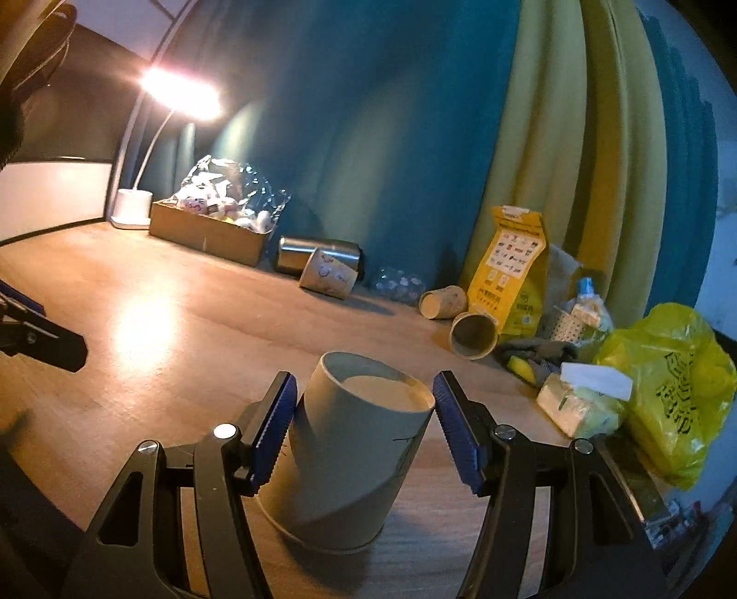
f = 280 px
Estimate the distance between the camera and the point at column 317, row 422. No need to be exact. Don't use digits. nine centimetres
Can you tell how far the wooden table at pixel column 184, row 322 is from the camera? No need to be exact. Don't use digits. twenty-four centimetres
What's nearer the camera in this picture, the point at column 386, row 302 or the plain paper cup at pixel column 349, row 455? the plain paper cup at pixel column 349, row 455
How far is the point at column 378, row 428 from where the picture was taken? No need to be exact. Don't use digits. nine centimetres
